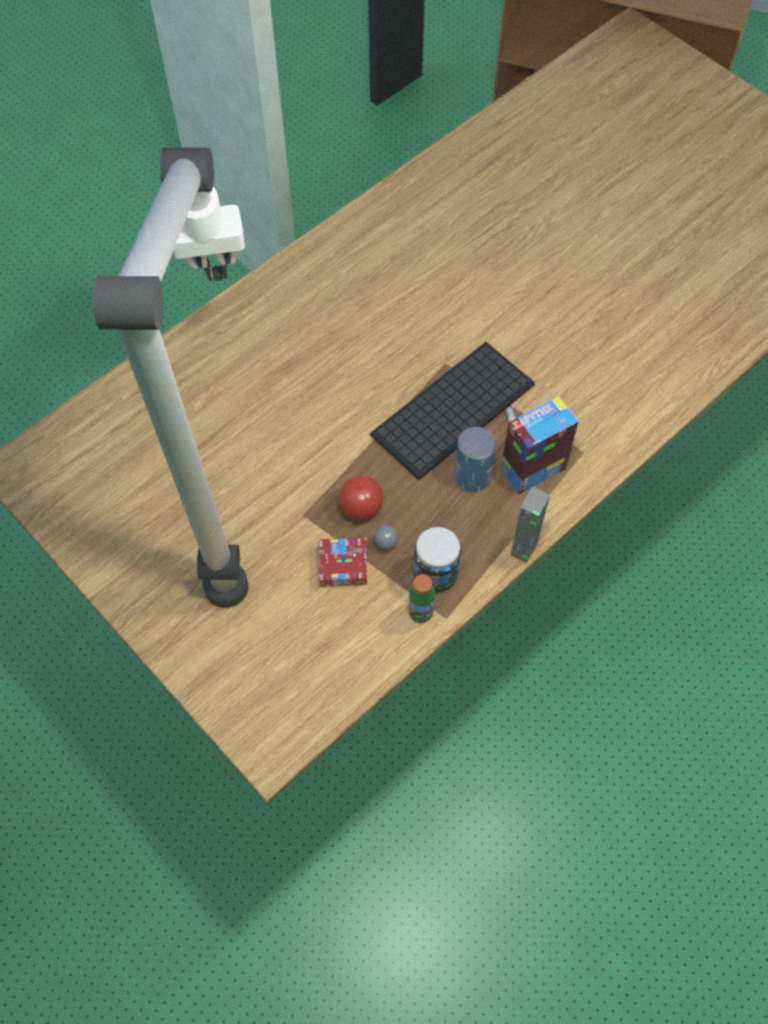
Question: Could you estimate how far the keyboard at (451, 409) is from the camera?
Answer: approximately 2.10 m

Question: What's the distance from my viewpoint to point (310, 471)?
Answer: approximately 2.06 m

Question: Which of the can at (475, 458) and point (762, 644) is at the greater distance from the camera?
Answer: point (762, 644)

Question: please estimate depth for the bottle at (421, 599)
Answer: approximately 1.84 m

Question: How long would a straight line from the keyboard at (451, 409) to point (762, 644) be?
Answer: approximately 1.17 m

